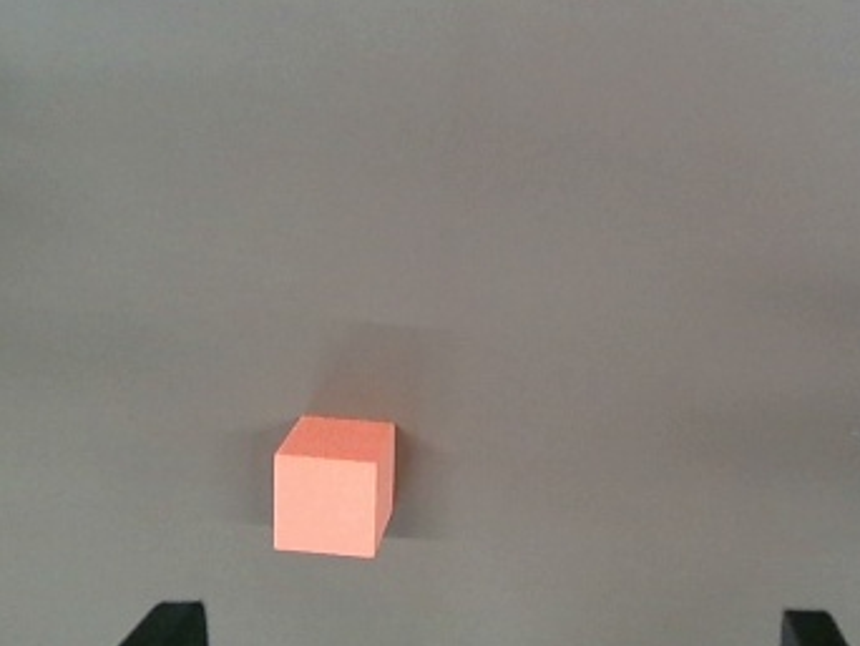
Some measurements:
Query: What's the forward offset of the orange block at (335,488) from the fingertips along the tool axis?
[A] 21cm [B] 40cm
Result: B
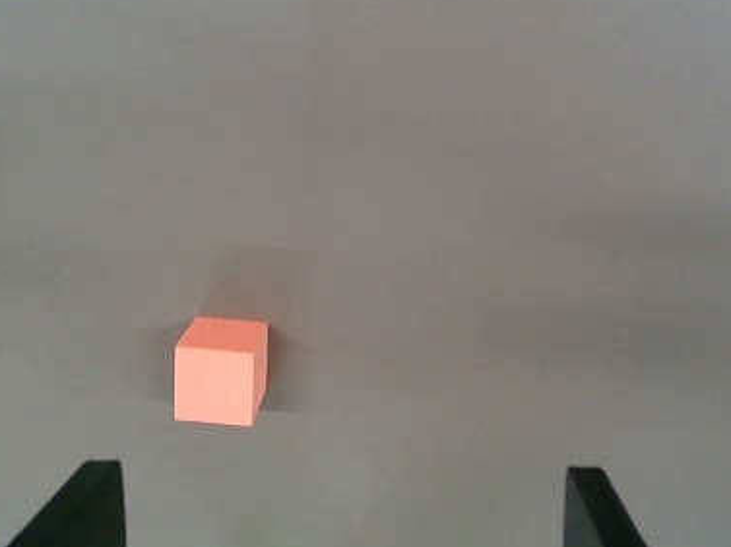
Query: What's the forward offset of the orange block at (222,373) from the fingertips along the tool axis?
[A] 71cm [B] 40cm [C] 23cm [D] 13cm
Result: B
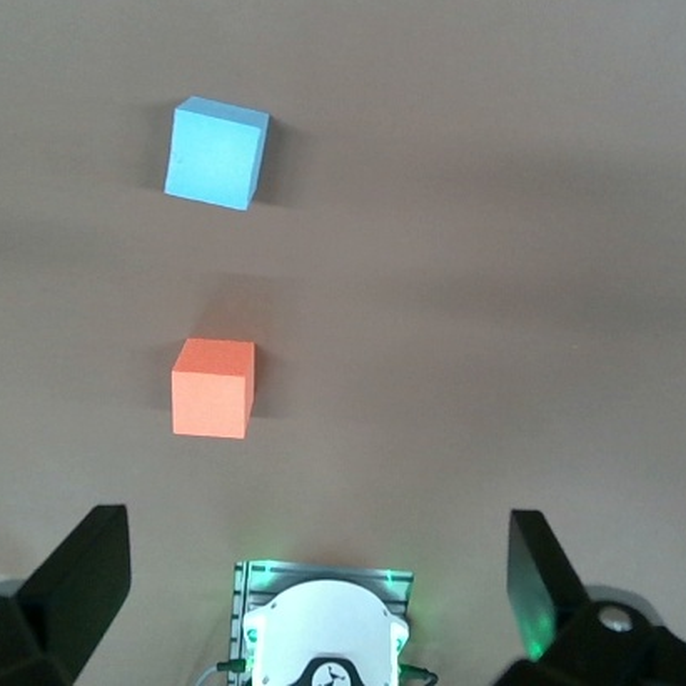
Query: What's the forward offset of the orange block at (212,386) from the fingertips along the tool axis?
[A] 19cm [B] 37cm
Result: B
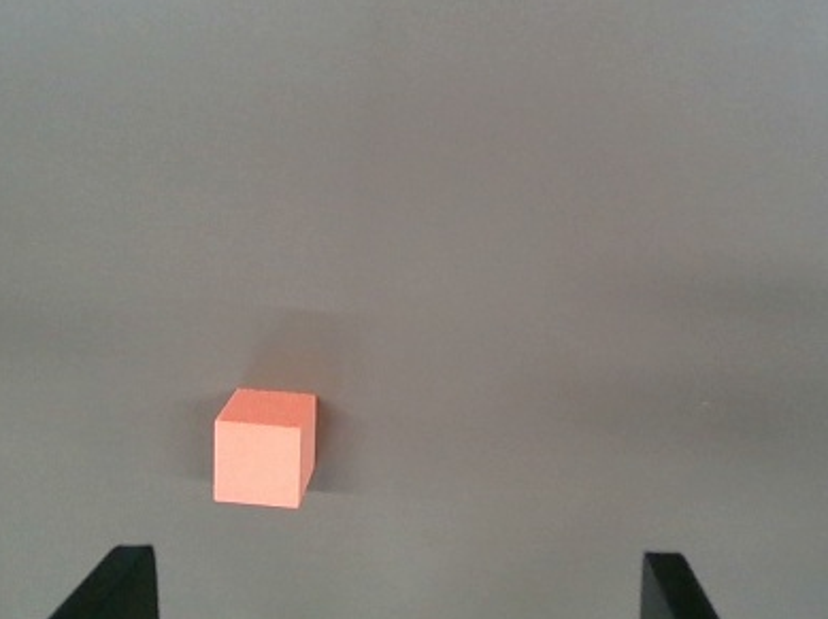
Query: What's the forward offset of the orange block at (267,447) from the fingertips along the tool axis?
[A] 70cm [B] 122cm [C] 23cm [D] 40cm
Result: D
